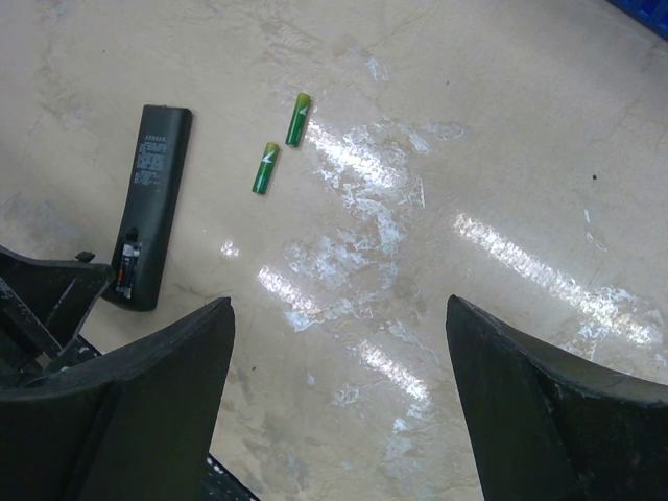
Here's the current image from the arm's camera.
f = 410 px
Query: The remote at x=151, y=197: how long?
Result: 7.1 inches
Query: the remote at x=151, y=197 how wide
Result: 1.7 inches
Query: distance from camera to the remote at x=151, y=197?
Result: 14.0 inches
